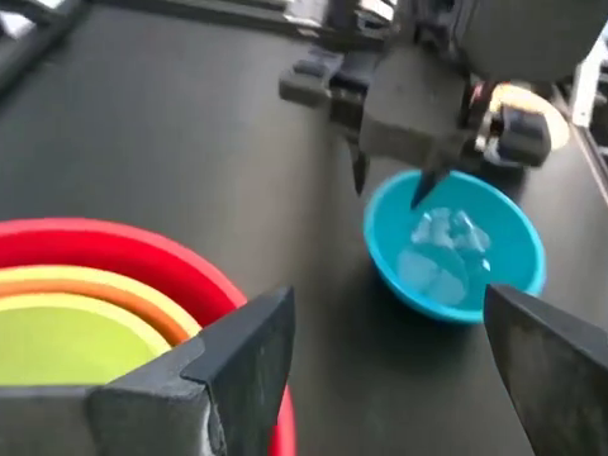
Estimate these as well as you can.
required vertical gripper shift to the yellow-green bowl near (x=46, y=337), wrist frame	down: 7.3 cm
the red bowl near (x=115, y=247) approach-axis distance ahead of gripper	12.5 cm
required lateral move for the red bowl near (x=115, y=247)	left
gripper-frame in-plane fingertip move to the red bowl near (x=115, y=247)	left: 15.0 cm, down: 3.5 cm
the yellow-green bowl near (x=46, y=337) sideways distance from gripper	left: 17.7 cm
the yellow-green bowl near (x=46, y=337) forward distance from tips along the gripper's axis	9.0 cm
